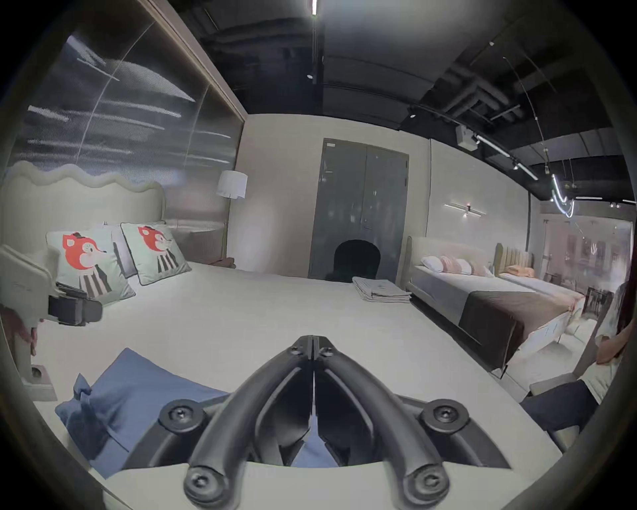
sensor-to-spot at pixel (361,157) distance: 2.7 meters
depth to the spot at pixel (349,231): 2.9 meters
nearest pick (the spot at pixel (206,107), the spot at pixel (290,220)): the spot at pixel (206,107)
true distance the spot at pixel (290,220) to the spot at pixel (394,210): 1.7 meters
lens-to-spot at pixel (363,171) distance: 2.7 meters
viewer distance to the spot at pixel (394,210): 2.8 meters
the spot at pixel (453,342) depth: 0.6 meters
